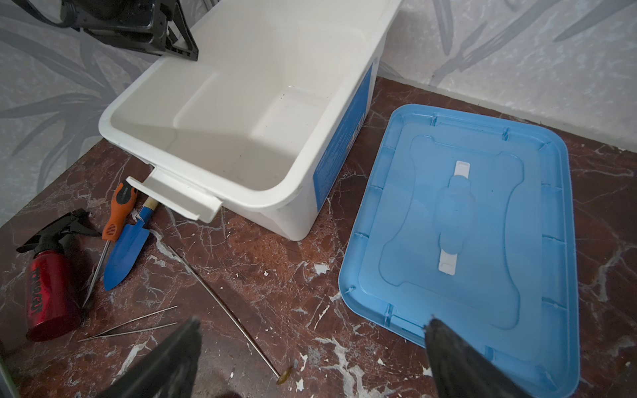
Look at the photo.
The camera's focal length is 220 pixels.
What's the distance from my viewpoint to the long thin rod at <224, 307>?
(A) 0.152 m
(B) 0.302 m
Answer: B
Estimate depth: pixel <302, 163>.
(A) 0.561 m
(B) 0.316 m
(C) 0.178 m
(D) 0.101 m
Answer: C
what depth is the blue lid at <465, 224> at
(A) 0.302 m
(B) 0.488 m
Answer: A
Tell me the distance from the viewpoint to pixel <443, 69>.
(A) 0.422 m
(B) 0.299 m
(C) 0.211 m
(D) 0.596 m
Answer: A
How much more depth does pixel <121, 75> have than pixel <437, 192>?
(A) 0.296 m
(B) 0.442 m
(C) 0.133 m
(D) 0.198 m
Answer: D
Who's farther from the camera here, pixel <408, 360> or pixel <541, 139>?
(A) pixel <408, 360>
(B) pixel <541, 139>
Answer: B
